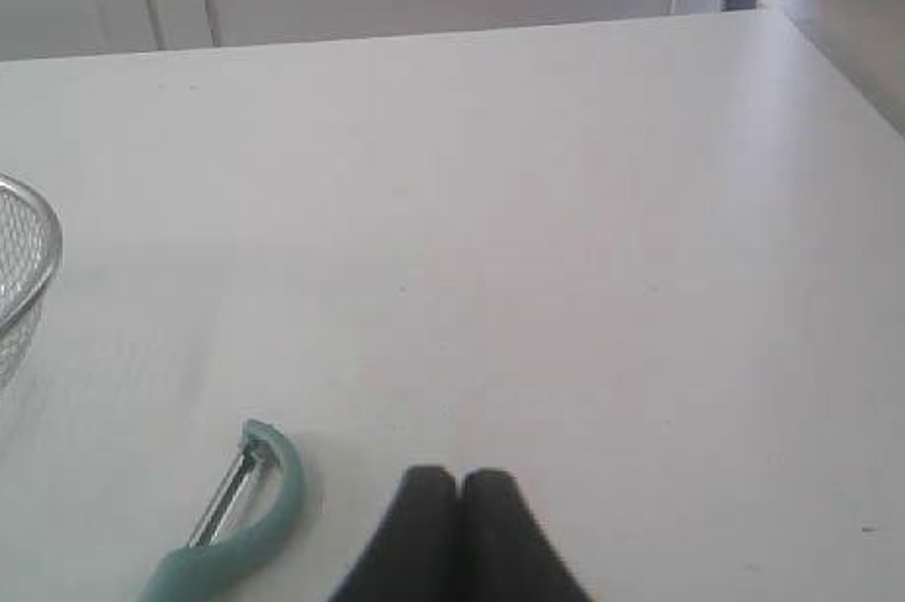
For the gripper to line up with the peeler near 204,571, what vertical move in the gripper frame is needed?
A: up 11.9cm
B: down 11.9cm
B
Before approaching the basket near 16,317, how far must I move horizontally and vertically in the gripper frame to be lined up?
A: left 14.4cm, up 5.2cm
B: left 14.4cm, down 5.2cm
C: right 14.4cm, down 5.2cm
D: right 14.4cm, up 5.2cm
B
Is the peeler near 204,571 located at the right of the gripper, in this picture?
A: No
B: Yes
A
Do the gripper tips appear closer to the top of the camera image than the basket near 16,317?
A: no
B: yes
A
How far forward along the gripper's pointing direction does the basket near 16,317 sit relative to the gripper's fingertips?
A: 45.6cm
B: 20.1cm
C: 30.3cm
B
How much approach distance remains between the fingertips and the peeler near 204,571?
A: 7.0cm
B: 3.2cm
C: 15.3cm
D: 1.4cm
C
